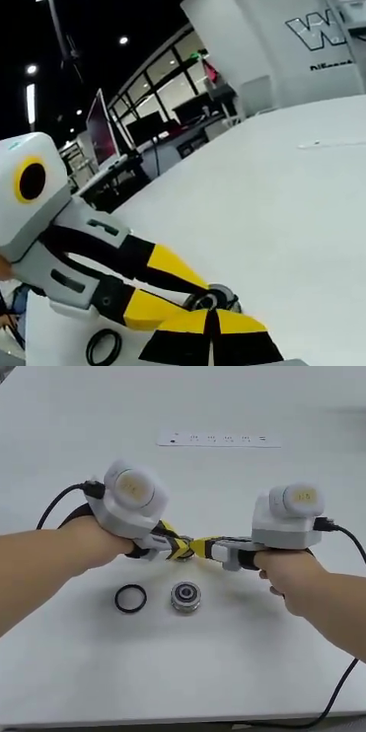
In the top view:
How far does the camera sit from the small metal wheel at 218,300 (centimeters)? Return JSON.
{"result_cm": 12.0}
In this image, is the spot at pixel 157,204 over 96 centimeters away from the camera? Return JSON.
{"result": false}
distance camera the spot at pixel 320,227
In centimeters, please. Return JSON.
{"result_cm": 15.8}
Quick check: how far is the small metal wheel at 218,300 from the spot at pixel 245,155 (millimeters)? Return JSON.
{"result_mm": 383}
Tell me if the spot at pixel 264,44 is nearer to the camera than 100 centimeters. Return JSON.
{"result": false}
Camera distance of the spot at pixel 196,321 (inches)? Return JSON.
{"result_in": 3.2}
